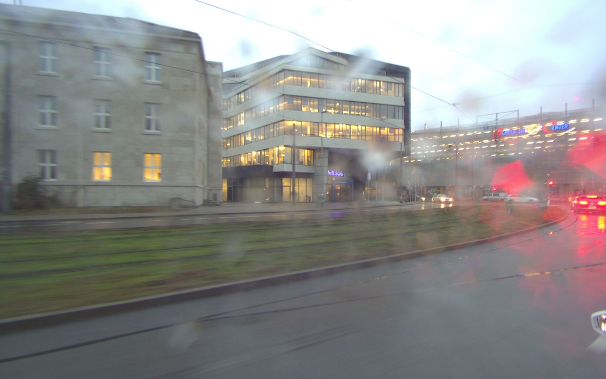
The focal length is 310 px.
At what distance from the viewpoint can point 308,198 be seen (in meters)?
47.5

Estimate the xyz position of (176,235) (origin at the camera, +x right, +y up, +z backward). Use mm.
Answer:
(-3849, -1255, -9284)

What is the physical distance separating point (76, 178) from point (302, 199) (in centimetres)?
2986

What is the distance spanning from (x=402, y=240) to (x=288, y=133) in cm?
3976

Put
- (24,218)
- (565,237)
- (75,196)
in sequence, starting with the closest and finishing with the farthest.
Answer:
(565,237)
(24,218)
(75,196)

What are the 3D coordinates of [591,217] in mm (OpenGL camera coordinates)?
(24276, -2103, -26388)

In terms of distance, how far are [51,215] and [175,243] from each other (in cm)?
1163

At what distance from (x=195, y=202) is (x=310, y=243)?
1742cm

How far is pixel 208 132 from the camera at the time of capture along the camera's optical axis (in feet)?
115

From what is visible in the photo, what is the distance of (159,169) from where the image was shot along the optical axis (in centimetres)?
2259

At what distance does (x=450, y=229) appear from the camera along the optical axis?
11.4 m

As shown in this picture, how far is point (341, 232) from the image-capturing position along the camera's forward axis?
10397mm

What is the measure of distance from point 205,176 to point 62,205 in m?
15.8

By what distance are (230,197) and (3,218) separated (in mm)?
33177

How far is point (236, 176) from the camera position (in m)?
50.3

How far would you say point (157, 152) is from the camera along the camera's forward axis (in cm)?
2353

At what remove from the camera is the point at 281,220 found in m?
14.7

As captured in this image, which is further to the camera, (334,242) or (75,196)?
(75,196)

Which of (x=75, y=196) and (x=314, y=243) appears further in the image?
(x=75, y=196)

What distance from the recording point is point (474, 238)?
9.22 m

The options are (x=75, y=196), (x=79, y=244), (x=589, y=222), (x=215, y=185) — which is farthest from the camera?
(x=215, y=185)

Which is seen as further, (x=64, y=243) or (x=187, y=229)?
(x=187, y=229)

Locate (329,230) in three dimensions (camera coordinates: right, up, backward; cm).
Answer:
(85, -131, -1109)
